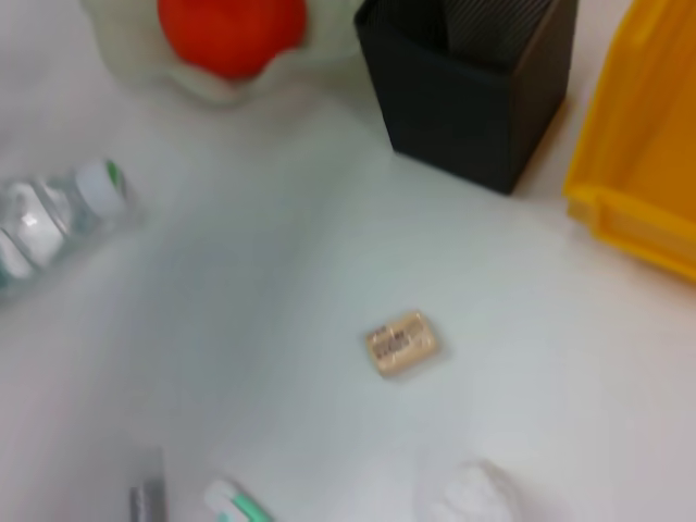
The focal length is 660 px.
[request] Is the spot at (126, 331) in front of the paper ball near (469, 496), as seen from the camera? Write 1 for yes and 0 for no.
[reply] 0
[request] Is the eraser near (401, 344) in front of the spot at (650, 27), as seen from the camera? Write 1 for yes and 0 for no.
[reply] 0
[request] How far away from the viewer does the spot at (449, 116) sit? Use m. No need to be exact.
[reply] 0.30
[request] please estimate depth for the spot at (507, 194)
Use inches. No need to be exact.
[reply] 14
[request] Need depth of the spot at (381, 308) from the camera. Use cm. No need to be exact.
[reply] 34
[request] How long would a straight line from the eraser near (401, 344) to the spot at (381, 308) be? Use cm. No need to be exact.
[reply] 3
